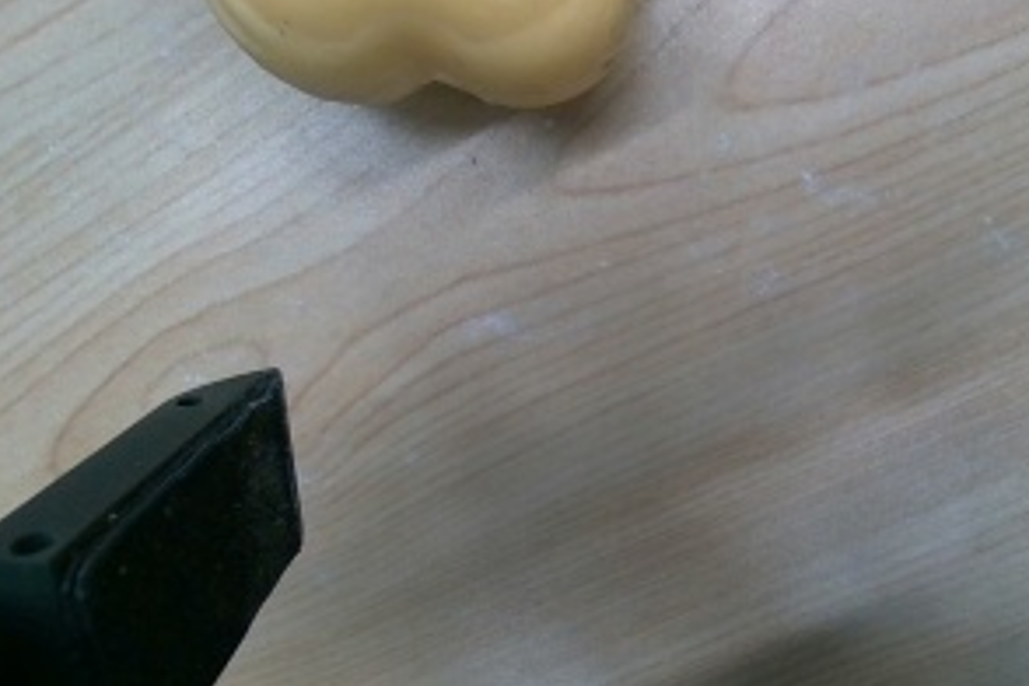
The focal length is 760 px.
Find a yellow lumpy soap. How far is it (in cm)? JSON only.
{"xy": [428, 26], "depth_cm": 8.3}
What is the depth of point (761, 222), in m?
0.11
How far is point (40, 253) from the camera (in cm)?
12.3
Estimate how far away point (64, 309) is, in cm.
12.4
